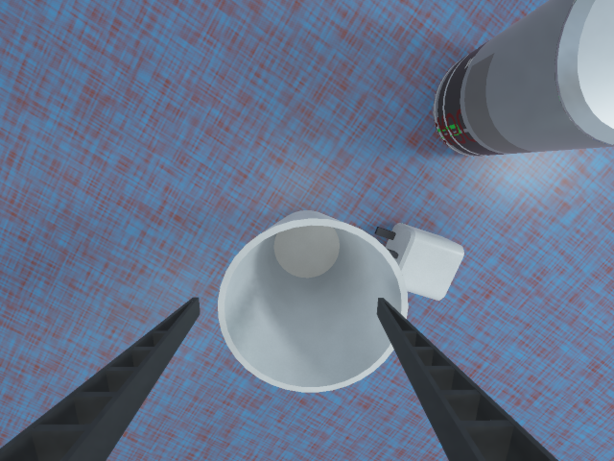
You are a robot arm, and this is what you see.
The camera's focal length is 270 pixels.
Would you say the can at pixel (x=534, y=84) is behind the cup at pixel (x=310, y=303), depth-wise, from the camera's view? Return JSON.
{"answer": false}

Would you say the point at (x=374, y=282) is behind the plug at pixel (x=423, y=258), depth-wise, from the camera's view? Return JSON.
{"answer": false}

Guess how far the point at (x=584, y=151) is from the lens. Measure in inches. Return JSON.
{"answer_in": 8.7}

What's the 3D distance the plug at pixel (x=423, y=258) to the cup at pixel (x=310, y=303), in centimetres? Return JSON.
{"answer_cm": 8.7}

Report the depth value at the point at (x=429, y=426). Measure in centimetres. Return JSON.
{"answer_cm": 27.7}

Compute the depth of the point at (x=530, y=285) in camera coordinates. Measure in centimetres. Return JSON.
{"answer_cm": 24.6}

